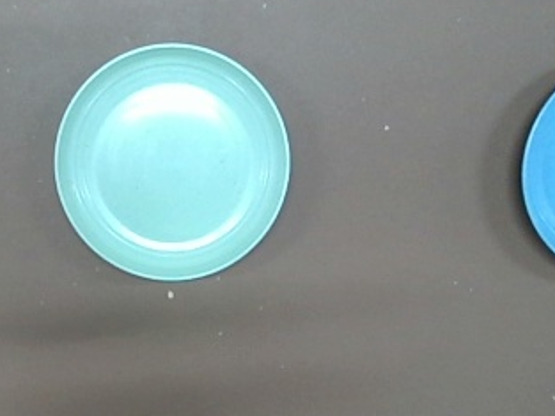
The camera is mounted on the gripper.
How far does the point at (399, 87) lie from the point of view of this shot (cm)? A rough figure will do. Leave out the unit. 63
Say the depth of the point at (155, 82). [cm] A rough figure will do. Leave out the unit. 58
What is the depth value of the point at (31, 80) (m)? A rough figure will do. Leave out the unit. 0.58
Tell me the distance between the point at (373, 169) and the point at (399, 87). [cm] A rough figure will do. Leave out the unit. 7
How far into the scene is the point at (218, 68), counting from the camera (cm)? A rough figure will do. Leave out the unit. 58
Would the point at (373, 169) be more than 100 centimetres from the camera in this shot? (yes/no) No
